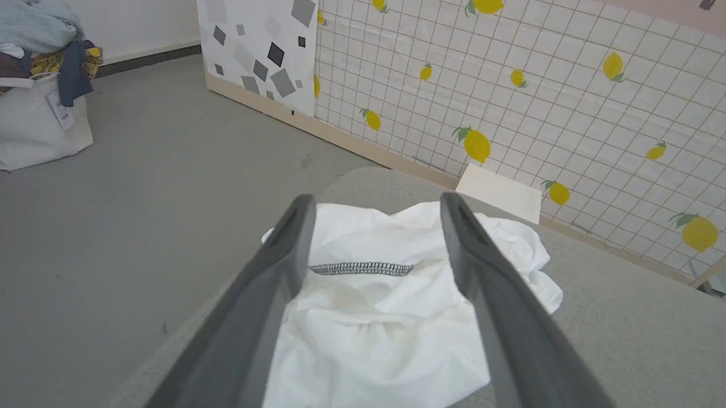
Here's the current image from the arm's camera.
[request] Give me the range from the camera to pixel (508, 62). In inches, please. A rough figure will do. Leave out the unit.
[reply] 30
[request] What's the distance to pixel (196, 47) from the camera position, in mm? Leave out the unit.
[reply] 1641
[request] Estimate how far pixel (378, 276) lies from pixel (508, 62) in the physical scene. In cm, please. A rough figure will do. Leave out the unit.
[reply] 76
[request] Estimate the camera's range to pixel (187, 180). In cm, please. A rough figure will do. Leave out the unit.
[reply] 95
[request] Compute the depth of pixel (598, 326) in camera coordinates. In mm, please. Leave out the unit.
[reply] 316
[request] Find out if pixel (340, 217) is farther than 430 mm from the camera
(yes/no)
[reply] no
